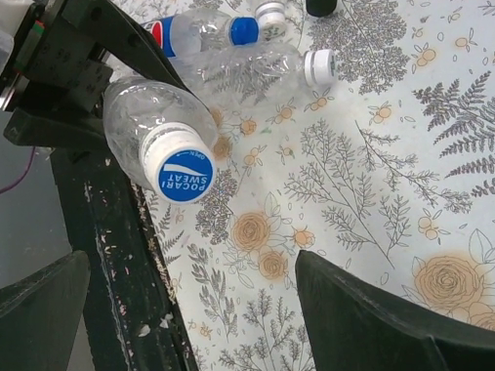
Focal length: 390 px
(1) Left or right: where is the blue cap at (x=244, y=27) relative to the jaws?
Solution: right
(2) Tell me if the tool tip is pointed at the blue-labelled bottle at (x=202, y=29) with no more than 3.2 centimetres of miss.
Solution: no
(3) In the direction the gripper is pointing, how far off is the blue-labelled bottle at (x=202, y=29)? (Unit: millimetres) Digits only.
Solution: 344
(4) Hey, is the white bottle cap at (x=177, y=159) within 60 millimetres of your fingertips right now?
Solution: yes
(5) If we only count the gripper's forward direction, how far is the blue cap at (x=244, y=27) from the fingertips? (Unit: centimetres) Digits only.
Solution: 32.5
